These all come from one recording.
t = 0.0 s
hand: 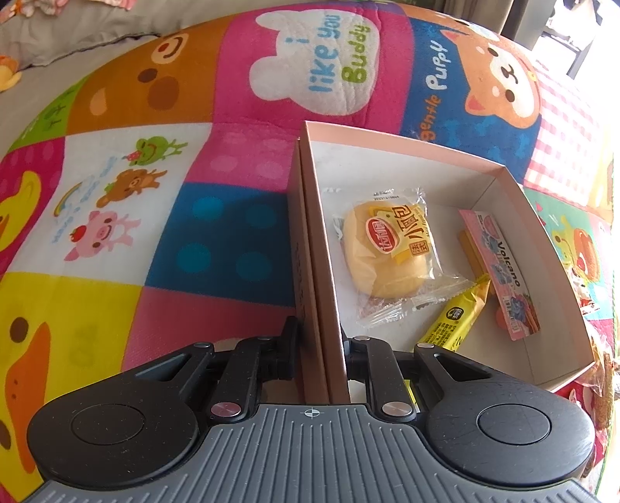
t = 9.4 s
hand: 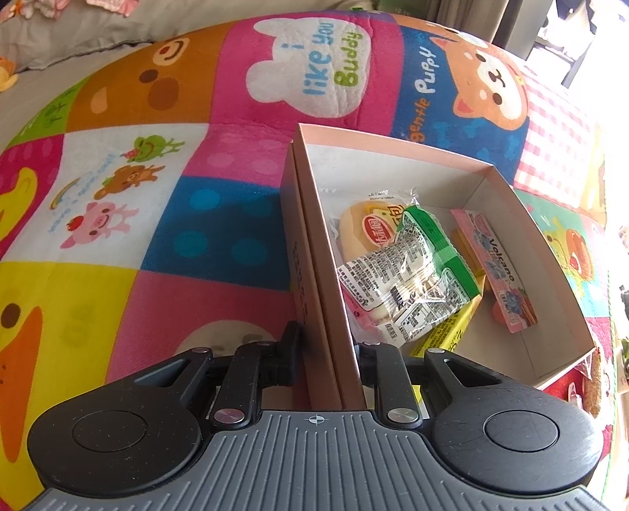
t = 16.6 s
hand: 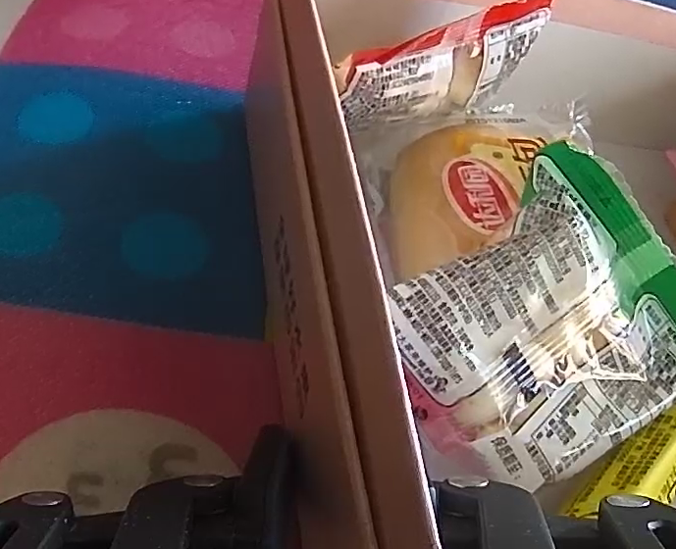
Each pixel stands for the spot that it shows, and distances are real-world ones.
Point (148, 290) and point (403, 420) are 102 millimeters apart.
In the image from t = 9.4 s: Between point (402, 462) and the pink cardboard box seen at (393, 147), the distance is 214 millimeters.
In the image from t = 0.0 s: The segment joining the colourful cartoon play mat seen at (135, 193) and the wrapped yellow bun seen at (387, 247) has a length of 206 millimeters.
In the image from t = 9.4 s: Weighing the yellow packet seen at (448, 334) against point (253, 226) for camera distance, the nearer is the yellow packet seen at (448, 334).
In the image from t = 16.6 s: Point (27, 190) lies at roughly 193 millimeters from the camera.
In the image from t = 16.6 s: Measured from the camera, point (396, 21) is 213 millimeters away.
